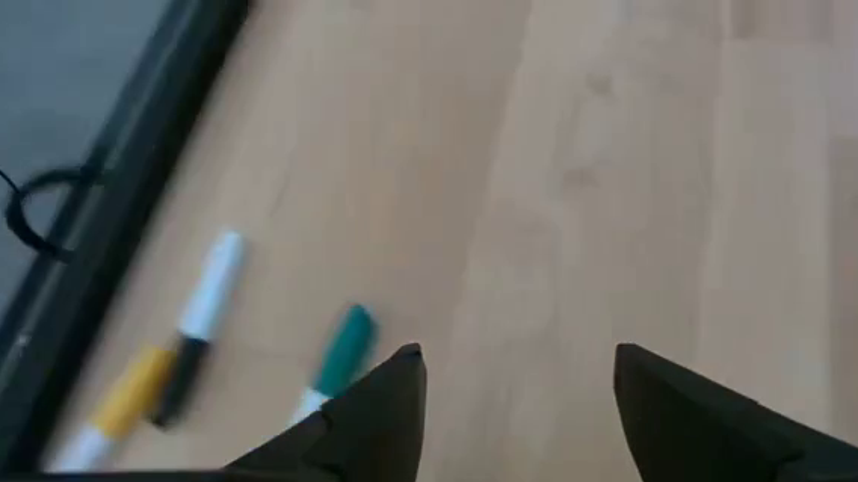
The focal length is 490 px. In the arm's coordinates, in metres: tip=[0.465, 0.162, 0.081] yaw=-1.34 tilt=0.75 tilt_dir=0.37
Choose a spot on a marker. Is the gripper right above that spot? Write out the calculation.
Marker: at (203, 312)
Going straight down, the gripper lands at: (526, 409)
Offset right in the picture ≈ -0.142 m
Offset up in the picture ≈ 0.045 m
Picture right, in the arm's axes = (cos(yaw), sin(yaw)) = (cos(-1.34), sin(-1.34)) = (0.229, -0.973)
Picture up, in the arm's axes = (-sin(yaw), cos(yaw)) = (0.973, 0.229)
Move = offset right · picture right + offset up · picture up = -0.142 · (0.229, -0.973) + 0.045 · (0.973, 0.229) = (0.011, 0.148) m
Target = tip + move = (0.465, 0.162) + (0.011, 0.148) = (0.476, 0.310) m
Length of the move = √(0.011² + 0.148²) = 0.148 m
Lined up (within 0.02 m)? 0.148 ≥ 0.02, so no
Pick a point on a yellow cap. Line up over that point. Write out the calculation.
Yellow cap: at (136, 392)
Going straight down, the gripper lands at: (526, 409)
Offset right in the picture ≈ -0.168 m
Offset up in the picture ≈ 0.011 m
Picture right, in the arm's axes = (cos(yaw), sin(yaw)) = (cos(-1.34), sin(-1.34)) = (0.229, -0.973)
Picture up, in the arm's axes = (-sin(yaw), cos(yaw)) = (0.973, 0.229)
Move = offset right · picture right + offset up · picture up = -0.168 · (0.229, -0.973) + 0.011 · (0.973, 0.229) = (-0.028, 0.166) m
Target = tip + move = (0.465, 0.162) + (-0.028, 0.166) = (0.437, 0.328) m
Length of the move = √((-0.028)² + 0.166²) = 0.168 m
Lined up to begin with (within 0.02 m)? 0.168 ≥ 0.02, so no
